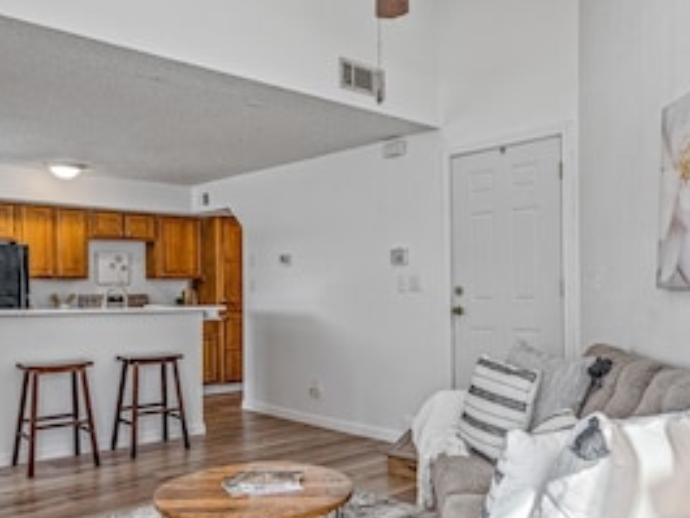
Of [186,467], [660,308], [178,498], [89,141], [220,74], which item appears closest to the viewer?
[178,498]

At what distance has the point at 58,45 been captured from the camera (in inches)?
131

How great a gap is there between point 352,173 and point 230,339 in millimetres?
3175

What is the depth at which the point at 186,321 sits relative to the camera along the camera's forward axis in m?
5.29

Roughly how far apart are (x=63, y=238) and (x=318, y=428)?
10.5ft

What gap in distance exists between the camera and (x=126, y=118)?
4626 millimetres

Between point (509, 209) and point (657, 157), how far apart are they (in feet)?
4.79

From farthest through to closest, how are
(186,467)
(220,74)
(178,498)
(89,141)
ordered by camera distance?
1. (89,141)
2. (186,467)
3. (220,74)
4. (178,498)

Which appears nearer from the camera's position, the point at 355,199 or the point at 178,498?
the point at 178,498

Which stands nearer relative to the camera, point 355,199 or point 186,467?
point 186,467

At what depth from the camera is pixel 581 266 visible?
3.80 m

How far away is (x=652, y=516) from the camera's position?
1.45m

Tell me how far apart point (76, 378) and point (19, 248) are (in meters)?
2.03

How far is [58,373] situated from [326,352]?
2.02 metres

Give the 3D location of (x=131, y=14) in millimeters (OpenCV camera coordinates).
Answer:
(-969, -1117, 3340)

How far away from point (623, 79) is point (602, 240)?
0.80 m

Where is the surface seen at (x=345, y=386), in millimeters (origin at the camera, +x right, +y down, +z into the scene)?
(20, 1031, 5483)

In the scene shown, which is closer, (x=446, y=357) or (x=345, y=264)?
(x=446, y=357)

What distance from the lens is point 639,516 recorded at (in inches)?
56.6

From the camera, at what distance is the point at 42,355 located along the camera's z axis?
186 inches

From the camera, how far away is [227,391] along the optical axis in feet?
25.5

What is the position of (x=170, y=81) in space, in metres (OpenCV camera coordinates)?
(-0.92, -0.94, 3.85)

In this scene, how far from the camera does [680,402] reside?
7.17 feet
